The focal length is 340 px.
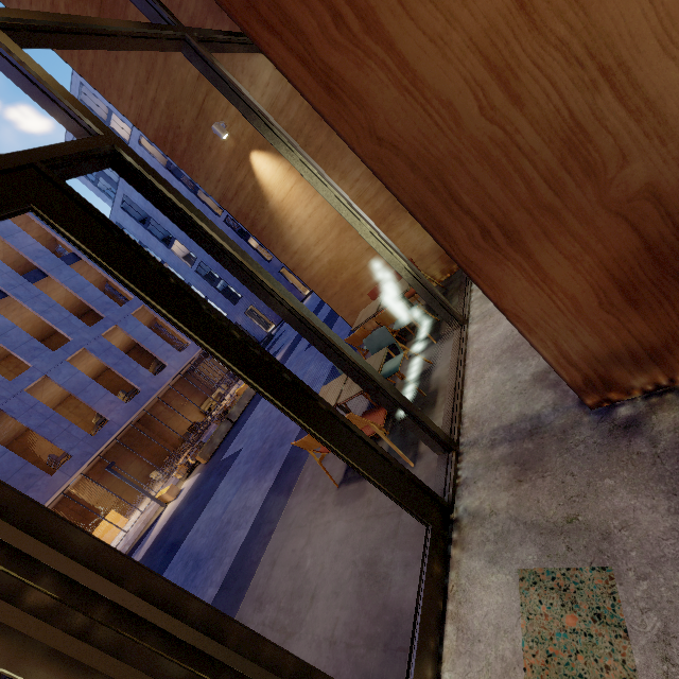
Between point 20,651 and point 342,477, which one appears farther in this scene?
point 342,477

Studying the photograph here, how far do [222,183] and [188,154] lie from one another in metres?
0.79

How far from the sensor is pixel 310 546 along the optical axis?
380cm

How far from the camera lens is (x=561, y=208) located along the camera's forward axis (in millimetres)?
1708

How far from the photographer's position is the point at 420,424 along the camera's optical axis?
2.97 meters

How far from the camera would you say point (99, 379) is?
23656 millimetres

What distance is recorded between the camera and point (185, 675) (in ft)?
4.34

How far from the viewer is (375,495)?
355 centimetres

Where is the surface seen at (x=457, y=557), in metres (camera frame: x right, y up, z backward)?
(0.83, -1.53, -2.38)

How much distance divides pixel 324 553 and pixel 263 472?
4797 mm

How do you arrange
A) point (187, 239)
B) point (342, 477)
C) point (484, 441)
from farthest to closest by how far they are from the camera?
point (187, 239)
point (342, 477)
point (484, 441)

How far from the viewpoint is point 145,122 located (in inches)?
254

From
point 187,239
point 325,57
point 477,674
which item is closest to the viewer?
point 325,57

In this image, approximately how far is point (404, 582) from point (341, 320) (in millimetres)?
11047

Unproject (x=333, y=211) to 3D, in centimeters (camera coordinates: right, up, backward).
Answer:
(-11, 238, -631)

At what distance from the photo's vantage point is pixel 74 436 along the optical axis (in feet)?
49.3

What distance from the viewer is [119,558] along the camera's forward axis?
4.47 feet

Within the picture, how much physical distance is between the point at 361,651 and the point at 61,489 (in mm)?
17528

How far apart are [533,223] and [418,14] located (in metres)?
1.09

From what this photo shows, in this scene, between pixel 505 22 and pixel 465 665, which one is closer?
pixel 505 22

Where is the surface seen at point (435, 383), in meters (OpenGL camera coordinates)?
(1.18, -0.54, -4.16)

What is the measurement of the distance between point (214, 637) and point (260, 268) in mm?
2128

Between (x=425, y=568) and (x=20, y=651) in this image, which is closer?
(x=20, y=651)
